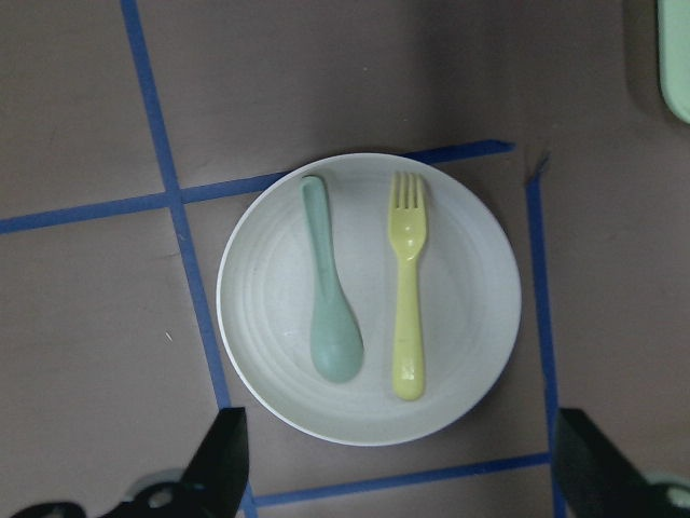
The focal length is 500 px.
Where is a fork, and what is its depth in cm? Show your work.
Location: (408, 292)
Edge pixels: (408, 174), (408, 400)
Apparent span = 400 - 174 = 226 px
True span ≈ 16.2 cm
Distance = focal length * true span / apparent span = 500 * 16.2 / 226 = 35.8 cm
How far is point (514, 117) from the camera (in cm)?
33.4
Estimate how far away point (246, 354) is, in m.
0.354
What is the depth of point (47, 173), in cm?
33.6
